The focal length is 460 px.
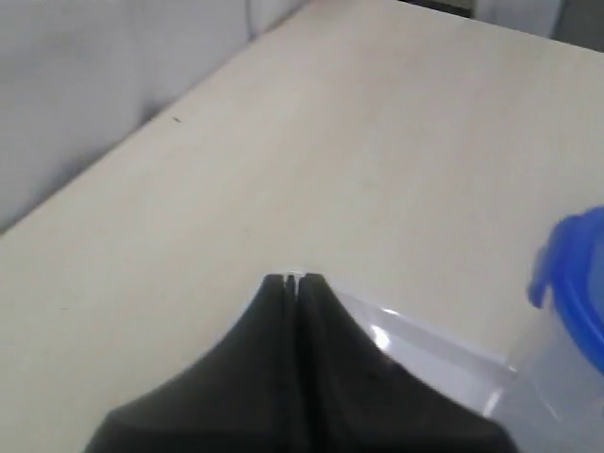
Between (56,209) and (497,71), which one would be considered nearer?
(56,209)

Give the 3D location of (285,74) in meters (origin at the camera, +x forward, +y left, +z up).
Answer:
(0.537, 0.017, 0.152)

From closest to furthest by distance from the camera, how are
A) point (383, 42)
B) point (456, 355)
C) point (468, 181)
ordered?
1. point (456, 355)
2. point (468, 181)
3. point (383, 42)

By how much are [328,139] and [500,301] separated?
0.702 ft

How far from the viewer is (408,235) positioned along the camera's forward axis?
1.247 feet

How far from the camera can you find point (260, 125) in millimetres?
471

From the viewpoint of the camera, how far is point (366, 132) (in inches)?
18.51

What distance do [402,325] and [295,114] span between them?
251 mm

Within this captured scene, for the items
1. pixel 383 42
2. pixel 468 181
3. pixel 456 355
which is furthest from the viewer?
pixel 383 42

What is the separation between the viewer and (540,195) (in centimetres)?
41.8

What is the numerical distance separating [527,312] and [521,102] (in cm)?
28.3

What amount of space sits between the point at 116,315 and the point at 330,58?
1.270ft

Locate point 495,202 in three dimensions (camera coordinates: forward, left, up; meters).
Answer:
(0.411, -0.172, 0.003)

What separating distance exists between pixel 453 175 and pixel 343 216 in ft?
0.40

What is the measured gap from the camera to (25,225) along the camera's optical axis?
0.38 metres

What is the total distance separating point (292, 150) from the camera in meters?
0.45

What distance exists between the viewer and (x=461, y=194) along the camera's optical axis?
1.367ft

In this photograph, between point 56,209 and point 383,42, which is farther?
point 383,42

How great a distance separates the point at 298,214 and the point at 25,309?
21.1 cm

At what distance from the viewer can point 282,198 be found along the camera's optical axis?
40.4 centimetres

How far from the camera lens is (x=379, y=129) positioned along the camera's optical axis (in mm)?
475

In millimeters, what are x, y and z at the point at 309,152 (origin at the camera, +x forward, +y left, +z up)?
(443, -9, 51)
